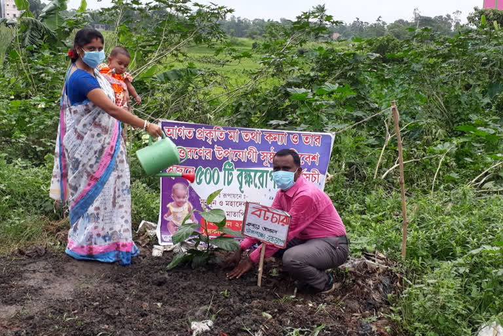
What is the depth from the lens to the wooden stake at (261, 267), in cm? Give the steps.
Opposite edges: (263, 243), (258, 286)
True size parallel to the image plane ≈ 29.6 cm
Size in the image = √((263 − 258)² + (286 − 243)²) = 43 px
Focal length ≈ 490 px
Distance from the camera = focal length × true size / size in the image = 490 × 29.6 / 43 = 337.3 cm
